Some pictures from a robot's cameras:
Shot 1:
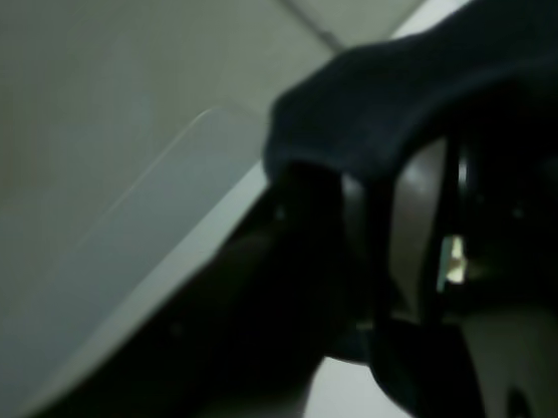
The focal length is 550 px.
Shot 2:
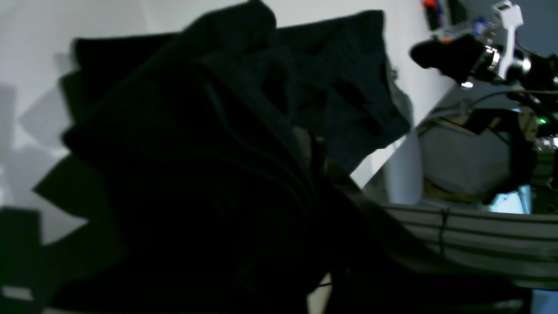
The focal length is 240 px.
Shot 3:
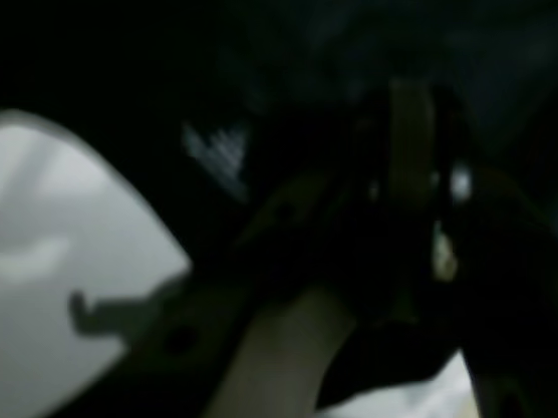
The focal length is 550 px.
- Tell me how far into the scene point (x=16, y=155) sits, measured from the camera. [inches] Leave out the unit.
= 8.2
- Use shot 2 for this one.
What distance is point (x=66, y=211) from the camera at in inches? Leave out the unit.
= 5.4
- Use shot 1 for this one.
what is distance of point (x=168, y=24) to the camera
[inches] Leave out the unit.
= 18.2
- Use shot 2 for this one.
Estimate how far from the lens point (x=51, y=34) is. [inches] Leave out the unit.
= 5.3
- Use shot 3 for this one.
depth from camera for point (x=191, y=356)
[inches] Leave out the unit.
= 2.7
